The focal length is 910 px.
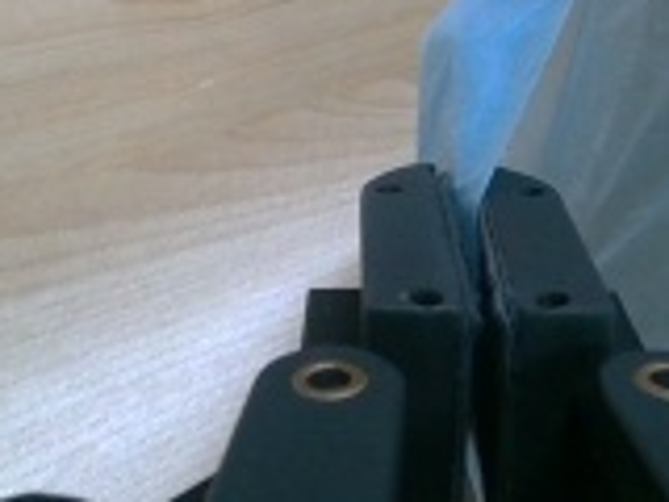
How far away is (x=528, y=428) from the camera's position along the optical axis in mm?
84

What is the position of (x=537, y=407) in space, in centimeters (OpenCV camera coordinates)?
(1.9, 1.5, 8.4)

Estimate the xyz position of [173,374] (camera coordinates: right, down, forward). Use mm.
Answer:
(-38, 29, 217)

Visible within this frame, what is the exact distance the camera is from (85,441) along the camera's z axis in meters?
0.203

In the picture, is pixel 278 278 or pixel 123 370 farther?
pixel 278 278

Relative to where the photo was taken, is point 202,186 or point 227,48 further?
point 227,48

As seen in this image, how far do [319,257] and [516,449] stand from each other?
0.536 ft

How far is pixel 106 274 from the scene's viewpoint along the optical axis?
0.225 metres

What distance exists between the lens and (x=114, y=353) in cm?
21.5

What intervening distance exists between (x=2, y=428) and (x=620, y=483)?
161 millimetres

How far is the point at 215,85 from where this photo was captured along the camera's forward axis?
10.41 inches

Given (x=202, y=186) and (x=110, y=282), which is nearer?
(x=110, y=282)

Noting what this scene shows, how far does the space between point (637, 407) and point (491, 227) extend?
0.111 feet

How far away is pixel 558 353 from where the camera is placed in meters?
0.083

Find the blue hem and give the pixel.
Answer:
(495, 64)

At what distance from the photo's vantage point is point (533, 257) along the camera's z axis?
0.304ft

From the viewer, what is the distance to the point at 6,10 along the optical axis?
255 millimetres

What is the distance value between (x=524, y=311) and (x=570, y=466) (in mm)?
16
